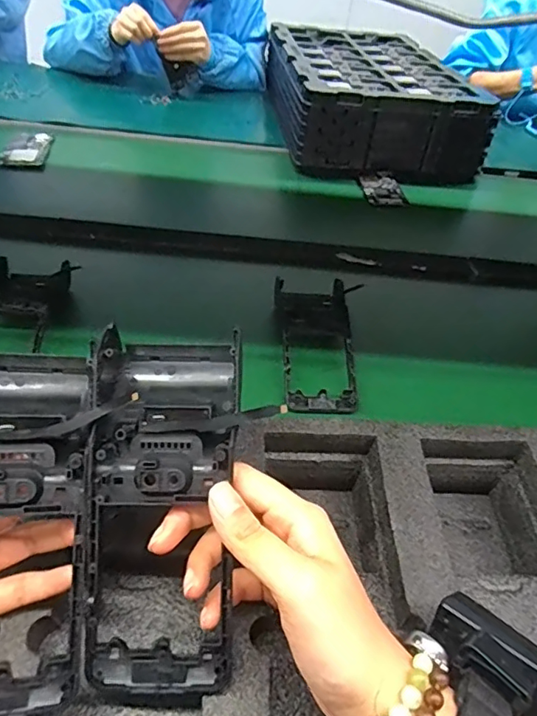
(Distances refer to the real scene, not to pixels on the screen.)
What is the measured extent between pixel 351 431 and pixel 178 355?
14.5cm

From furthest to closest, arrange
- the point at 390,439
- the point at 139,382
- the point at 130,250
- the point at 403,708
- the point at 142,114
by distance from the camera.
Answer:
the point at 142,114 > the point at 130,250 > the point at 390,439 > the point at 139,382 > the point at 403,708

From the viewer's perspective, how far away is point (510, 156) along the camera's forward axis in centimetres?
117.7

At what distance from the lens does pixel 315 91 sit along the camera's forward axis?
817 mm

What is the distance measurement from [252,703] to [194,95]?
3.822 ft

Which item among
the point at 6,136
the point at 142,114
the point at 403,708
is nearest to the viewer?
the point at 403,708

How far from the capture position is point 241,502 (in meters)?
0.253

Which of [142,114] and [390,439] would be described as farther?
[142,114]

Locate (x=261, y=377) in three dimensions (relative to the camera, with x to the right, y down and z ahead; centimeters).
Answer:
(-0.7, 2.0, 55.4)

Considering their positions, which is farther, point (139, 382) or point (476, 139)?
point (476, 139)

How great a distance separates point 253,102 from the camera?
3.900 feet

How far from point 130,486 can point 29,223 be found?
21.59 inches

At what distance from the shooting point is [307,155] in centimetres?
87.3

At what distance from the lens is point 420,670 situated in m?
0.228

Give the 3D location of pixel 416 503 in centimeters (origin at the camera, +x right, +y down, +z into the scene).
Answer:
(9.8, 9.7, 35.1)

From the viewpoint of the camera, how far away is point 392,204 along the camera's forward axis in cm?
83.8

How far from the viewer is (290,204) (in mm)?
878

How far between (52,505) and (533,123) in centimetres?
125.5

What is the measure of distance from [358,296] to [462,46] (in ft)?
2.768

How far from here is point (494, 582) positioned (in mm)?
346

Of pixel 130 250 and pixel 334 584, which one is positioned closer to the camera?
pixel 334 584

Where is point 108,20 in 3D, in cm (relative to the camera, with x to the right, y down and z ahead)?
(-31.6, -66.5, 104.3)

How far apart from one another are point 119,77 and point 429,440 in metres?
1.128
